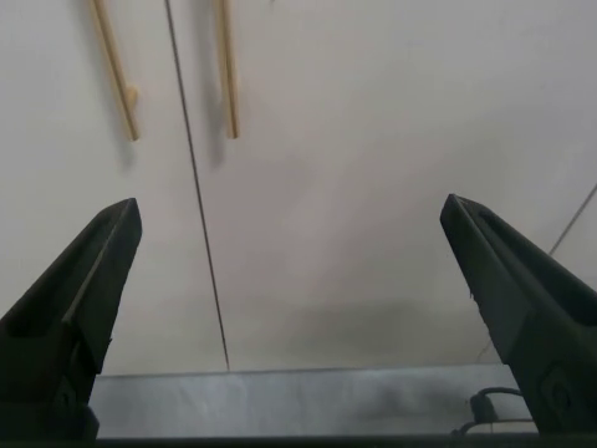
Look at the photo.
Of pixel (x=274, y=393) and pixel (x=56, y=93), the camera is farther from pixel (x=274, y=393).
Of pixel (x=551, y=210) and pixel (x=557, y=41), the camera is farther from pixel (x=551, y=210).
Of the doors at (x=366, y=148) and pixel (x=224, y=431), the camera is farther from pixel (x=224, y=431).
The 3D distance between pixel (x=121, y=91) and the doors at (x=366, y=148) comes to 8.2 in.
In the real scene, pixel (x=56, y=93) and pixel (x=260, y=106) are separated by 6.2 in, point to point.
In camera coordinates, pixel (x=121, y=91) has a depth of 11.3 in.
